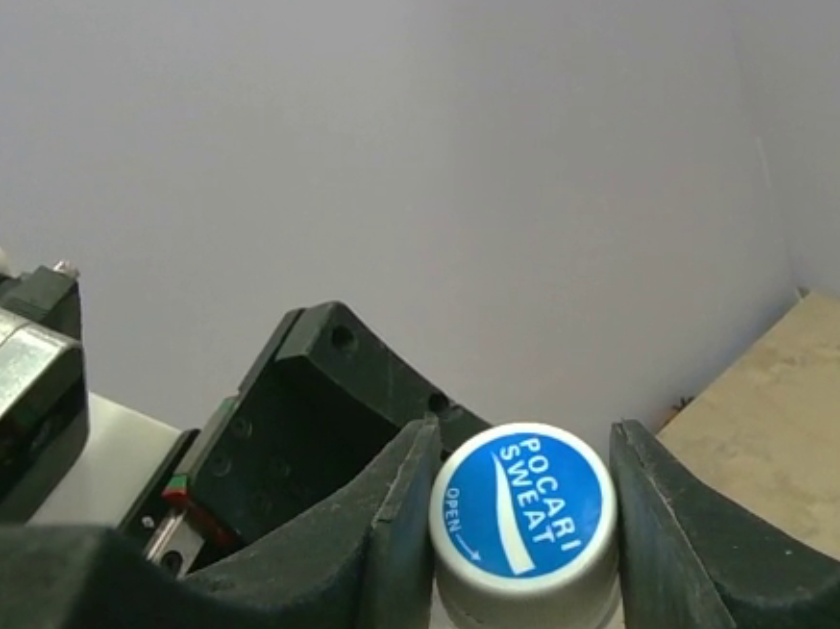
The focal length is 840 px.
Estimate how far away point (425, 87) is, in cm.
69.3
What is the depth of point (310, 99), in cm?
64.4
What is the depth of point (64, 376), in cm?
15.7
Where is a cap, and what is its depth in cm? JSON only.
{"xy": [521, 508], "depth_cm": 11.8}
